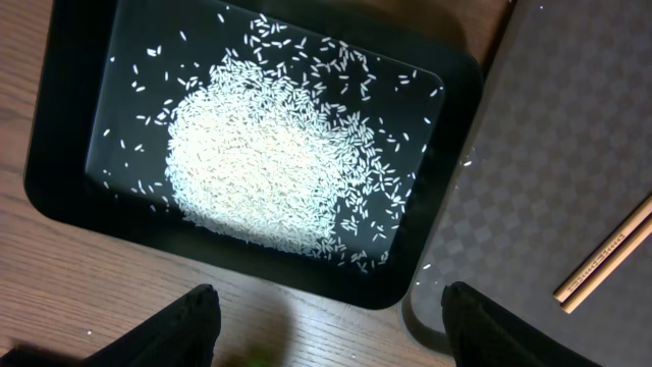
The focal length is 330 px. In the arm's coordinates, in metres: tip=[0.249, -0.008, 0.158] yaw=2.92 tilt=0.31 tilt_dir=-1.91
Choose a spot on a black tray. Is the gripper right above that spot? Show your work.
Black tray: at (66, 195)
Spot straight below the gripper: (319, 196)
Gap right in the picture: about -0.185 m
Gap up in the picture: about 0.002 m
Picture right, in the arm's axes = (cos(yaw), sin(yaw)) = (cos(2.92), sin(2.92)) = (-0.976, 0.220)
Picture up, in the arm's axes = (-sin(yaw), cos(yaw)) = (-0.220, -0.976)
Move = gap right * picture right + gap up * picture up = -0.185 * (-0.976, 0.220) + 0.002 * (-0.220, -0.976) = (0.180, -0.043) m
Target = tip + move = (0.249, -0.008) + (0.180, -0.043) = (0.429, -0.051) m
Distance to move = sqrt(0.180^2 + (-0.043)^2) = 0.185 m
Lined up (within 0.02 m)? 0.185 >= 0.02, so no
